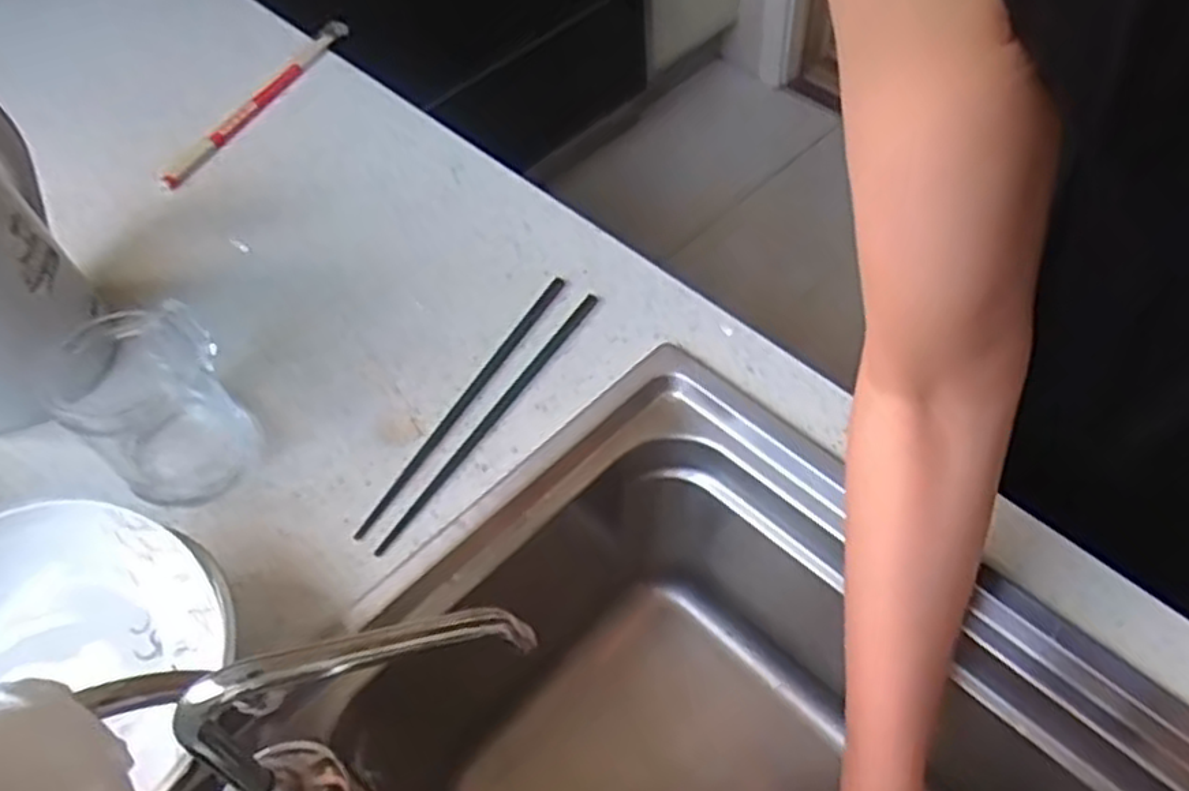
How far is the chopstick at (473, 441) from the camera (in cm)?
58.0
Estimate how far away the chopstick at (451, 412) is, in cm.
58.7
